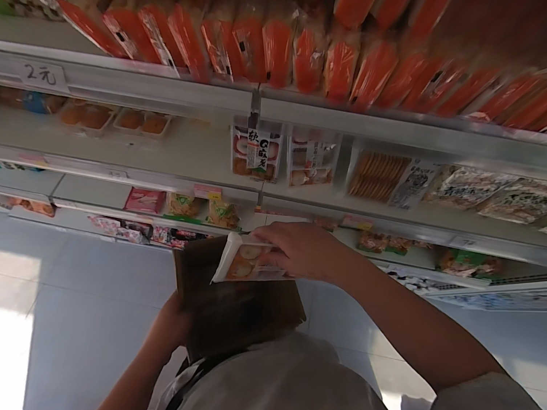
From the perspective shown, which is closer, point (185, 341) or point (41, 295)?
point (185, 341)

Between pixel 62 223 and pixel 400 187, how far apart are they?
73.48 inches

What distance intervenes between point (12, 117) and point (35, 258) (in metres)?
1.36

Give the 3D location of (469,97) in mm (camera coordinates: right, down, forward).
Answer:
(222, -122, 269)

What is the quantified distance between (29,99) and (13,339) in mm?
1553

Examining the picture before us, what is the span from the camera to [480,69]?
0.797 feet

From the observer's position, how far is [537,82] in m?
0.23

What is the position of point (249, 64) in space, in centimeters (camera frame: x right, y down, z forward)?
(-2.9, -17.2, 29.0)

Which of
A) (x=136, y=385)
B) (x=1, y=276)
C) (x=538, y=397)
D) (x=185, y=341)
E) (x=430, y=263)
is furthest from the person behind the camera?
(x=538, y=397)

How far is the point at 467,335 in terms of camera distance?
1.145 ft

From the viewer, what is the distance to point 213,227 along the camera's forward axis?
3.226 ft

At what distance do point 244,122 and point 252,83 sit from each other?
0.20m

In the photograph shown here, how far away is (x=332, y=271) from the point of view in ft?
1.23

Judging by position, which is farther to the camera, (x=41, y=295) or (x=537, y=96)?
(x=41, y=295)

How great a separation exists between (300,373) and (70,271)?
176.5 centimetres

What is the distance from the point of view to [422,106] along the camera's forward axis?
289mm

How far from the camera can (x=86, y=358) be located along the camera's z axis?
1403 mm

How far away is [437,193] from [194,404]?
59.9 cm

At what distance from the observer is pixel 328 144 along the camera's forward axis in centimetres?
51.6

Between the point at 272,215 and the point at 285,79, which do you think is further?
the point at 272,215

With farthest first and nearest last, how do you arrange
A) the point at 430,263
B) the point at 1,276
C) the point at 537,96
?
the point at 1,276 > the point at 430,263 > the point at 537,96

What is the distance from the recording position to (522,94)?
24.3 cm

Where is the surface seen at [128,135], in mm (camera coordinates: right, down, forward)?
(-374, -180, 614)
